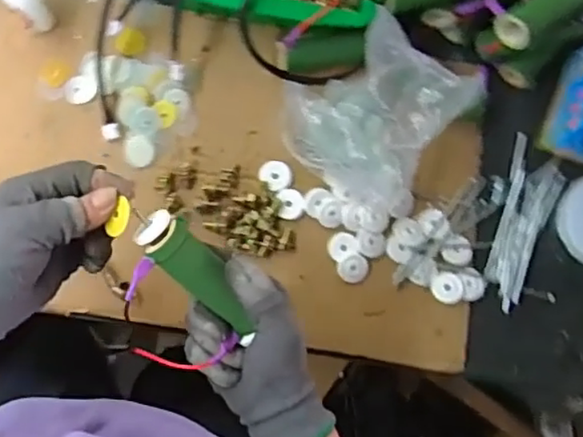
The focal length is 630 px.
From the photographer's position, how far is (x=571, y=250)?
62.7 centimetres

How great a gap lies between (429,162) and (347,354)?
0.195 meters

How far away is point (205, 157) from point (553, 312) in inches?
13.96

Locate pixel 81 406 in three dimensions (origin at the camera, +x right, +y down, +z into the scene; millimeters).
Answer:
(-159, 142, 465)

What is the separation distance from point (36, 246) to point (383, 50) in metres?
0.343

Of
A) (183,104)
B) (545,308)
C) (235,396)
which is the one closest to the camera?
(235,396)

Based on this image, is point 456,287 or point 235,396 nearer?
point 235,396

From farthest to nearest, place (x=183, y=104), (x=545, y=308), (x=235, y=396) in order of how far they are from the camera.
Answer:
1. (x=545, y=308)
2. (x=183, y=104)
3. (x=235, y=396)

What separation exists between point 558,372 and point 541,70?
0.282m

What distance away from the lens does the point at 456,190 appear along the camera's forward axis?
2.001 feet

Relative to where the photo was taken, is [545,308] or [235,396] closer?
[235,396]

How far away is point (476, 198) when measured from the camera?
0.616m

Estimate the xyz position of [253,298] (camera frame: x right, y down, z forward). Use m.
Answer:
(-0.024, 0.049, 0.393)

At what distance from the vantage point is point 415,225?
1.970 feet

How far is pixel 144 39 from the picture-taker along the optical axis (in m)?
0.569

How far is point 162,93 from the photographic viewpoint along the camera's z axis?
56.9cm

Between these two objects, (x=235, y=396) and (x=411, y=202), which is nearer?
(x=235, y=396)

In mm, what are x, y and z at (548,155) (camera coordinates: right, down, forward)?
(239, -60, 634)

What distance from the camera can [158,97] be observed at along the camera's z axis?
0.569m

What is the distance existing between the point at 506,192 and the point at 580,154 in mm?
81

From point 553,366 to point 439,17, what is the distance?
340 millimetres

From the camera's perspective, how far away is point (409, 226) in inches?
23.60

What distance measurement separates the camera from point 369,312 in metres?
0.597
